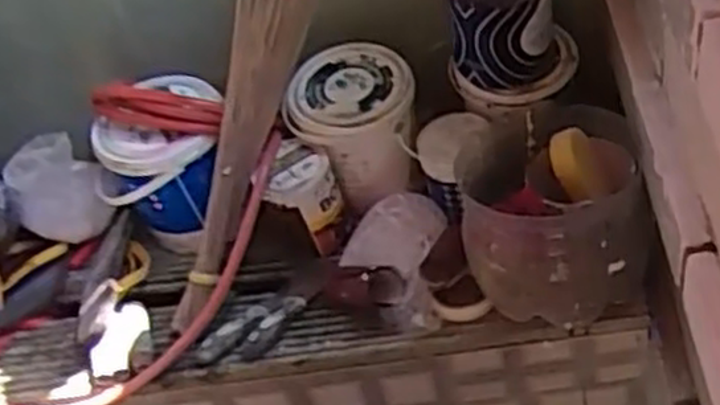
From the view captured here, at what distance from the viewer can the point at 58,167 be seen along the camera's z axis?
136.1cm

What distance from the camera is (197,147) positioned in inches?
50.13

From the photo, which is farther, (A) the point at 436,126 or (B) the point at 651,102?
(A) the point at 436,126

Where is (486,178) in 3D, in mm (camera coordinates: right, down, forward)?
(165, -32, 1172)

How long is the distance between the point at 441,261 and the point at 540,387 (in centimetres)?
23.8

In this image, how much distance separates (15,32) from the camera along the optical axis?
1.405 metres

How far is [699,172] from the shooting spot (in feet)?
3.113

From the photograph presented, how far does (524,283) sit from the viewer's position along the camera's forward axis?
108.3cm

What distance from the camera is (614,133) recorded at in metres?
1.113

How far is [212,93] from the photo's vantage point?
1.343 meters

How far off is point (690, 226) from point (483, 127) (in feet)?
1.249

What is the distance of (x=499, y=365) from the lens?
122.3 centimetres

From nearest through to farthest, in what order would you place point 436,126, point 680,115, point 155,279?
point 680,115, point 436,126, point 155,279

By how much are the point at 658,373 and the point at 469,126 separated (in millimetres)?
444

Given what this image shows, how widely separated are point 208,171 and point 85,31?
0.257m

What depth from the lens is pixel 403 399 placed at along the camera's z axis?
1.268m

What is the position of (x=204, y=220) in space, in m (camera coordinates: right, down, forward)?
(-0.213, 0.026, 1.374)

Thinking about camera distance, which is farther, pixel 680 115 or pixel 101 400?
pixel 101 400

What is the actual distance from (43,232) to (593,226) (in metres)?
0.801

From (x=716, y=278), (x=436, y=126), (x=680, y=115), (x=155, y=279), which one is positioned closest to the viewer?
(x=716, y=278)

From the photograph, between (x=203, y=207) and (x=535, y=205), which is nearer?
(x=535, y=205)

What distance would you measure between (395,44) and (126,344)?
53.8 centimetres

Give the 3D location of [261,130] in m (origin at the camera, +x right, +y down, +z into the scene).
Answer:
(-0.124, -0.096, 1.268)
